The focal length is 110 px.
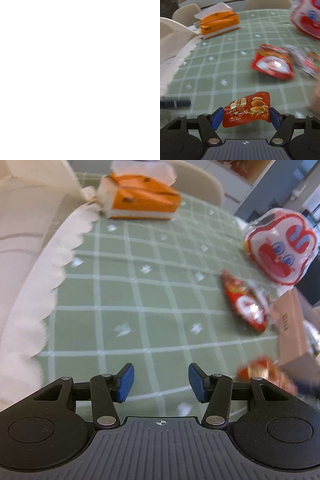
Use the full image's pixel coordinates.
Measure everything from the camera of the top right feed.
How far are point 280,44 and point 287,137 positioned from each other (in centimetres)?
30.8

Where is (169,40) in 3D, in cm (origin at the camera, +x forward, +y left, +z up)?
(43.1, 35.6, 19.8)

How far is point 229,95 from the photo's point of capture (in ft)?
0.737

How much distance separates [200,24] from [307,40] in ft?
1.306

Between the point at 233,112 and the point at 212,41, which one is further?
the point at 212,41

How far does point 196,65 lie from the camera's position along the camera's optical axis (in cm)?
30.7

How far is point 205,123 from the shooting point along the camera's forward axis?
7.6cm

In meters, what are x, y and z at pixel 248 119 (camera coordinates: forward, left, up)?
(0.116, -0.010, -0.045)

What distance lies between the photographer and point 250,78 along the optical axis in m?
0.243

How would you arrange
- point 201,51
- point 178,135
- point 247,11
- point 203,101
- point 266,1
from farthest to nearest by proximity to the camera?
point 266,1, point 247,11, point 201,51, point 203,101, point 178,135

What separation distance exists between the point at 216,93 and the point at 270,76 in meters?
0.126

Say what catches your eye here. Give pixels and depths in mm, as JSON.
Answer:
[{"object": "orange tissue pack", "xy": [218, 24], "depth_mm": 367}, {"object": "big red-and-white cartoon-face bag", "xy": [316, 13], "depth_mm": 235}, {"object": "small red quail-egg packet", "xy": [247, 108], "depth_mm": 124}, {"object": "larger red snack bag", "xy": [272, 61], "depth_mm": 238}]

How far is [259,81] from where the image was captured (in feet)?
0.771

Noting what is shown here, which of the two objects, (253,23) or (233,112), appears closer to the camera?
(233,112)

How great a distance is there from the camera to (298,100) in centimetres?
19.1

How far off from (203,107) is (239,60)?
0.495 ft

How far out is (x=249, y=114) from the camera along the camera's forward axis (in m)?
0.119

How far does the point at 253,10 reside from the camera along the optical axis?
17.70 inches
